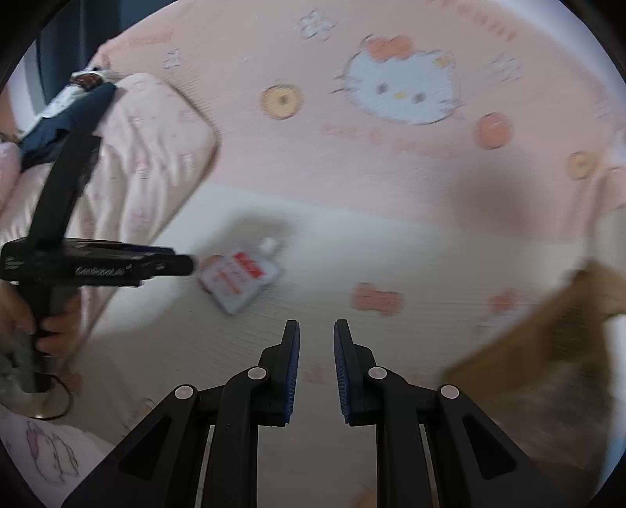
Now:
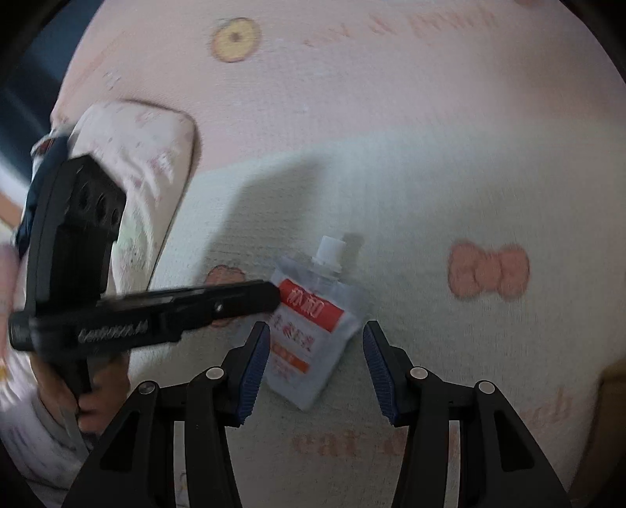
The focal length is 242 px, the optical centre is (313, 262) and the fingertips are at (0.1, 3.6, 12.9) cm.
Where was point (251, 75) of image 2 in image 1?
[278, 133]
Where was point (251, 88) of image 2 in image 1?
[274, 142]
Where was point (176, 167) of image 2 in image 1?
[195, 170]
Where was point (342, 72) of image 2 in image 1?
[339, 159]
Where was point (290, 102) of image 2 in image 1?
[295, 165]
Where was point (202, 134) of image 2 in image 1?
[221, 153]
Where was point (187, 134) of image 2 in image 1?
[211, 148]
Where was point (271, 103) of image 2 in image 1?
[282, 159]
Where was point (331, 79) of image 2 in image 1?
[331, 161]
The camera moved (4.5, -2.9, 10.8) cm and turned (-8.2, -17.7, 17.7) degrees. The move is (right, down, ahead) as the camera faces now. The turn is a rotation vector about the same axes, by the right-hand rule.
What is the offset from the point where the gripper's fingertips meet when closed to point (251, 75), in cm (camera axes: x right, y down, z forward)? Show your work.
In image 1: (278, 133)
Lens distortion: too large to triangulate
Depth ≈ 19.4 cm
Right of the camera ≈ -6.6 cm
Down from the camera ≈ -19.9 cm
Offset = (right, down, depth) - fingertips = (-6.6, -19.9, 19.4) - (0.1, 3.6, 12.9) = (-6.7, -23.5, 6.5) cm
Between the fingers? no
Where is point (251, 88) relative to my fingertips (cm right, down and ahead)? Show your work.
In image 1: (274, 142)
Lens distortion: too large to triangulate
Depth ≈ 20.1 cm
Right of the camera ≈ -6.6 cm
Down from the camera ≈ -18.4 cm
Offset = (right, down, depth) - fingertips = (-6.6, -18.4, 20.1) - (0.1, 3.6, 12.9) = (-6.7, -22.0, 7.2) cm
Between the fingers? no
